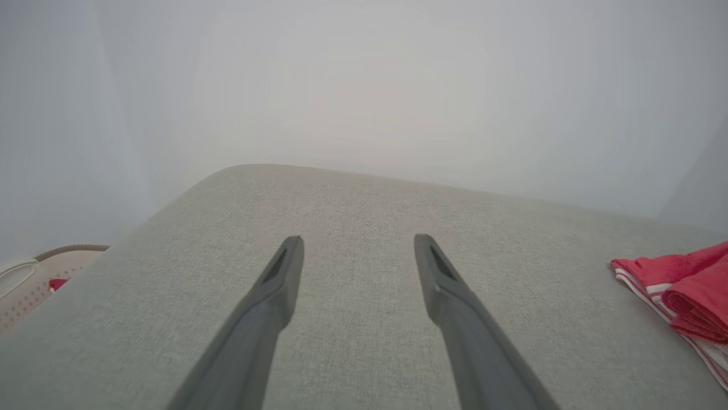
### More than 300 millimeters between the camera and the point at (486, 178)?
yes

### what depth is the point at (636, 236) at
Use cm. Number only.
38.8

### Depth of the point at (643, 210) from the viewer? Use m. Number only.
0.670

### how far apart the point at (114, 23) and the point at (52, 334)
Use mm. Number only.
639

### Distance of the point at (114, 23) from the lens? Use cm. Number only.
54.9

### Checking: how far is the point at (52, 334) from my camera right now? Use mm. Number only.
207

